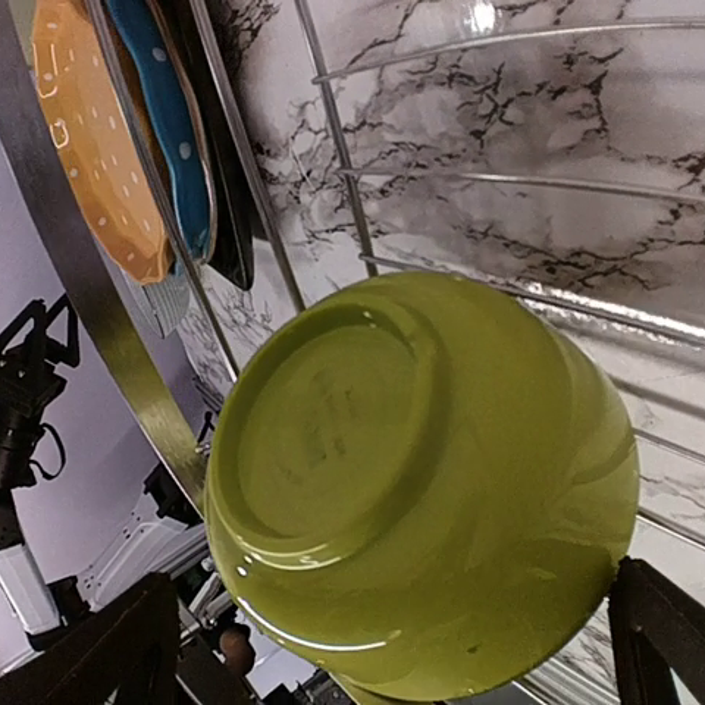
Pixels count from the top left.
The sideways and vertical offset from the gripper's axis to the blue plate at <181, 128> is 93mm to the left and 87mm up.
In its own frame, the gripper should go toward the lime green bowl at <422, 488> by 3mm to the right and 32mm up.
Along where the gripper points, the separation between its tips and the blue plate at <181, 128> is 159mm.
